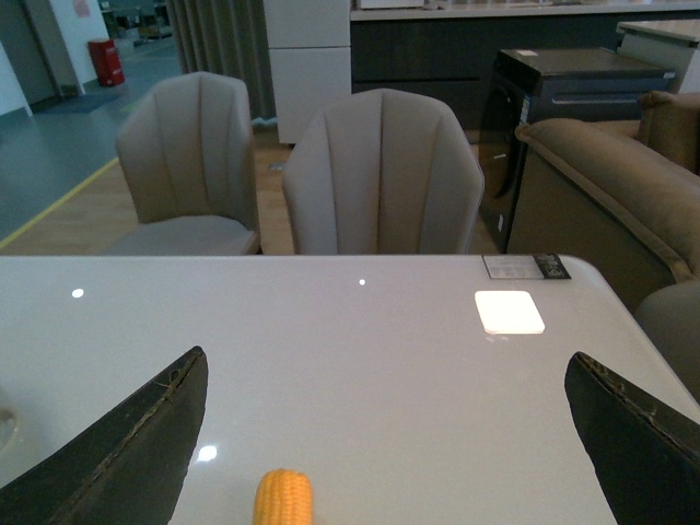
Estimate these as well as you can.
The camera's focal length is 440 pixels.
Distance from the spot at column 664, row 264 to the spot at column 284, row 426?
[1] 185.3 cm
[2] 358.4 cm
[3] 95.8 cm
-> 3
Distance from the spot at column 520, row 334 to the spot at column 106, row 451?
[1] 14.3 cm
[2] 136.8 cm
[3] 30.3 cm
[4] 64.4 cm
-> 4
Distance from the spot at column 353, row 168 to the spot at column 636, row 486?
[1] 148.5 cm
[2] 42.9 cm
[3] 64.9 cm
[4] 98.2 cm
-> 4
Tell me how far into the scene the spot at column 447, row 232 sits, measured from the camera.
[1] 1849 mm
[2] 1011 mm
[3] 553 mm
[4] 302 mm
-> 2
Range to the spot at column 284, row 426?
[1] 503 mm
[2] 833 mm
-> 1
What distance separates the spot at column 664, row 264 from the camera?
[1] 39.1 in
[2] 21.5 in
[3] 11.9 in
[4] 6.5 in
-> 1
